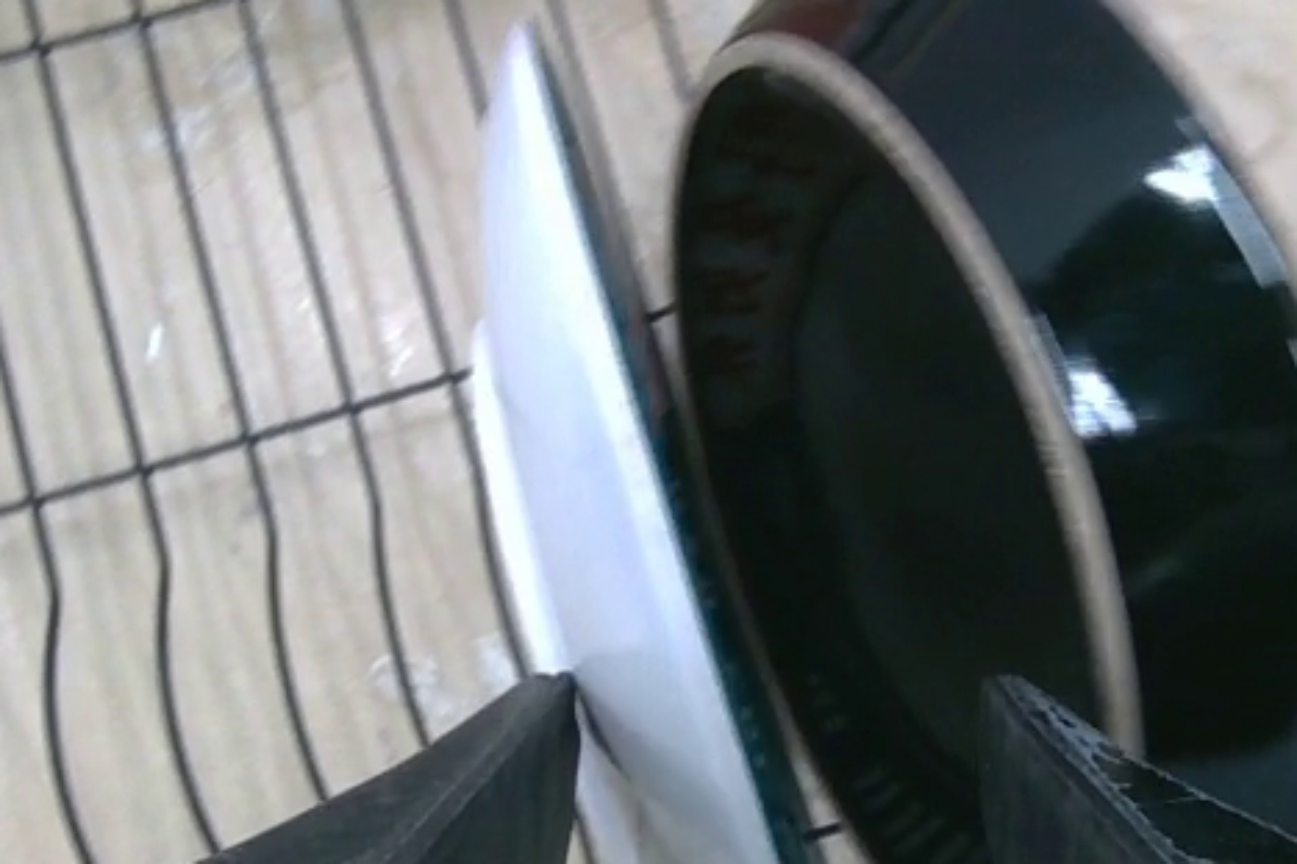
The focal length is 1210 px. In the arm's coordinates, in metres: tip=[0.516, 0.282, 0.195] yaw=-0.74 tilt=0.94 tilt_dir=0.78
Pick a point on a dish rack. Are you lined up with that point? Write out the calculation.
Dish rack: at (51, 595)
Going straight down, the gripper lands at: (739, 663)
Error right in the picture: about -0.175 m
Error up in the picture: about 0.018 m
Picture right, in the arm's axes = (cos(yaw), sin(yaw)) = (cos(-0.74), sin(-0.74)) = (0.738, -0.674)
Picture up, in the arm's axes = (-sin(yaw), cos(yaw)) = (0.674, 0.738)
Move = error right * picture right + error up * picture up = -0.175 * (0.738, -0.674) + 0.018 * (0.674, 0.738) = (-0.117, 0.131) m
New position = tip + move = (0.516, 0.282) + (-0.117, 0.131) = (0.399, 0.413) m
Distance to move = sqrt((-0.117)^2 + 0.131^2) = 0.176 m
Lined up (within 0.02 m)? 0.176 >= 0.02, so no
